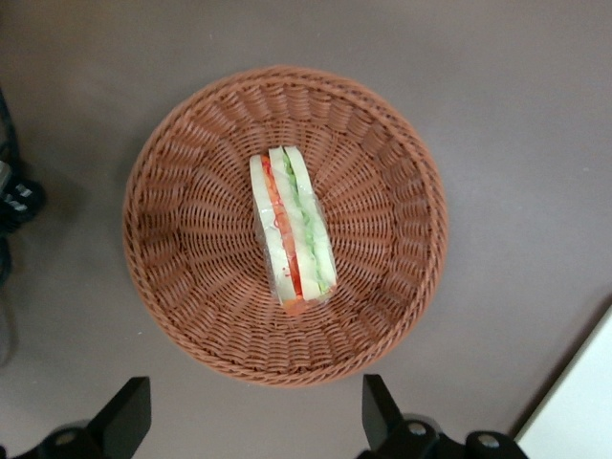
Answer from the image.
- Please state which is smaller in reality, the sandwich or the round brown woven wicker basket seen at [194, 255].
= sandwich
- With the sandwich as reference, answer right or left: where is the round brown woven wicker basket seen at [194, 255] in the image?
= left
